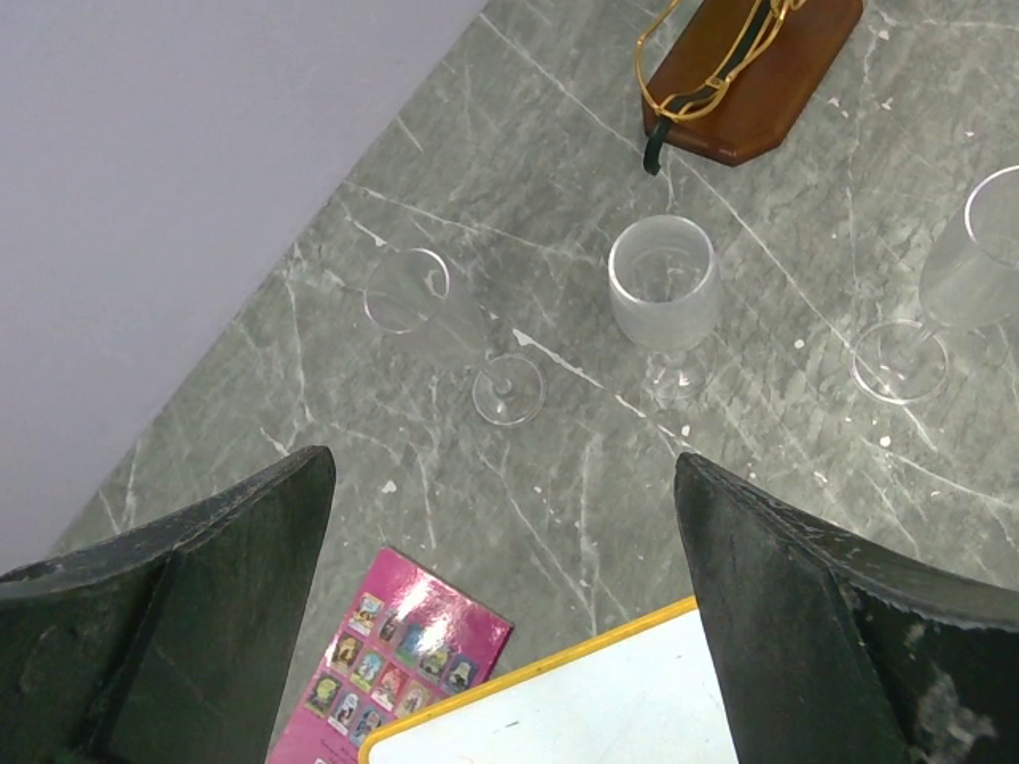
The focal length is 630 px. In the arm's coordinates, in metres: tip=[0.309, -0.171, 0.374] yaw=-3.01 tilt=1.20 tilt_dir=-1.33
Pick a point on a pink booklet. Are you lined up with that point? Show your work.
Pink booklet: at (416, 643)
Spot straight below the gripper: (645, 552)
Gap right in the picture ≈ -0.186 m
Gap up in the picture ≈ -0.070 m
Picture right, in the arm's axes = (cos(yaw), sin(yaw)) = (cos(-3.01), sin(-3.01)) = (-0.991, -0.131)
Picture up, in the arm's axes = (-sin(yaw), cos(yaw)) = (0.131, -0.991)
Move = gap right * picture right + gap up * picture up = -0.186 * (-0.991, -0.131) + (-0.070) * (0.131, -0.991) = (0.175, 0.094) m
Target = tip + move = (0.309, -0.171) + (0.175, 0.094) = (0.484, -0.077) m
Distance to move = sqrt(0.175^2 + 0.094^2) = 0.199 m
Lined up (within 0.02 m)? 0.199 >= 0.02, so no
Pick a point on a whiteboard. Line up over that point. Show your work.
Whiteboard: at (639, 699)
Spot straight below the gripper: (645, 552)
Gap right in the picture ≈ 0.002 m
Gap up in the picture ≈ -0.087 m
Picture right, in the arm's axes = (cos(yaw), sin(yaw)) = (cos(-3.01), sin(-3.01)) = (-0.991, -0.131)
Picture up, in the arm's axes = (-sin(yaw), cos(yaw)) = (0.131, -0.991)
Move = gap right * picture right + gap up * picture up = 0.002 * (-0.991, -0.131) + (-0.087) * (0.131, -0.991) = (-0.013, 0.086) m
Target = tip + move = (0.309, -0.171) + (-0.013, 0.086) = (0.296, -0.085) m
Distance to move = sqrt((-0.013)^2 + 0.086^2) = 0.087 m
Lined up to begin with (within 0.02 m)? 0.087 >= 0.02, so no
